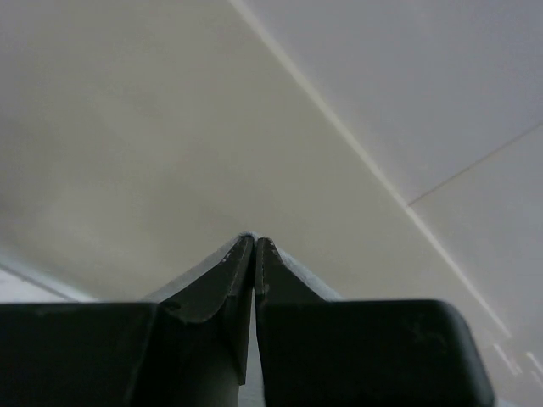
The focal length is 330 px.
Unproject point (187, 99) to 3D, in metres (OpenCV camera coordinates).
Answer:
(-0.098, -0.138, 0.419)

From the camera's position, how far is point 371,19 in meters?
0.377

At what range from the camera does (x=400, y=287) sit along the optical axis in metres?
0.650

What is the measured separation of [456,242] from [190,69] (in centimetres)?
52.5

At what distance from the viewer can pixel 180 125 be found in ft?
1.434

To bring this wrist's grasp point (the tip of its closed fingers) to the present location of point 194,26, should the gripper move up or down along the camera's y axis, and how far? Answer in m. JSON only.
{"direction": "up", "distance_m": 0.222}

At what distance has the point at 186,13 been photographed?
364mm

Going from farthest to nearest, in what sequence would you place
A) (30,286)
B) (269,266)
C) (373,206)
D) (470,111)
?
(30,286) → (373,206) → (470,111) → (269,266)

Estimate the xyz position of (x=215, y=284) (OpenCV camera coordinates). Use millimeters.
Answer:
(-13, 21, 89)

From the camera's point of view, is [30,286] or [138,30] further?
[30,286]

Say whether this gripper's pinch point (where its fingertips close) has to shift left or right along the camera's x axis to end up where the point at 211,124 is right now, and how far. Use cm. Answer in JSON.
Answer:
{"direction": "left", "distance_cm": 6.6}

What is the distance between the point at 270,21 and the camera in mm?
374

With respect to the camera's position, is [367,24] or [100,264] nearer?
[367,24]

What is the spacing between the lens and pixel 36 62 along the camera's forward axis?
385 millimetres

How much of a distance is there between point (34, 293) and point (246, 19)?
1.840 feet

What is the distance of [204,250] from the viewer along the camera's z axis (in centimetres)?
57.1

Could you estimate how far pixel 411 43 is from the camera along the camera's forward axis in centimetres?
39.4

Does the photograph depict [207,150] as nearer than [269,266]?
No

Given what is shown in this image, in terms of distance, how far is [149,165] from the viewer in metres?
0.471

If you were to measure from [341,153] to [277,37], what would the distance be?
7.03 inches

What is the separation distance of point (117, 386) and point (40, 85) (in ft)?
1.585

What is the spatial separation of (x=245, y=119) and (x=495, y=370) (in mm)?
887

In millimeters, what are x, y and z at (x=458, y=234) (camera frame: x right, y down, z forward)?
(339, 46, 576)

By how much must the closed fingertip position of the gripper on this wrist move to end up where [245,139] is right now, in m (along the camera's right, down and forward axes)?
(-0.022, -0.111, 0.305)

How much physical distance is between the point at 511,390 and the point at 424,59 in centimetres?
94.2

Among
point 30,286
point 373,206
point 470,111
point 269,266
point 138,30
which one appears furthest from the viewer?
point 30,286

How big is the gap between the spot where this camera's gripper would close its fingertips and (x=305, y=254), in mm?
449
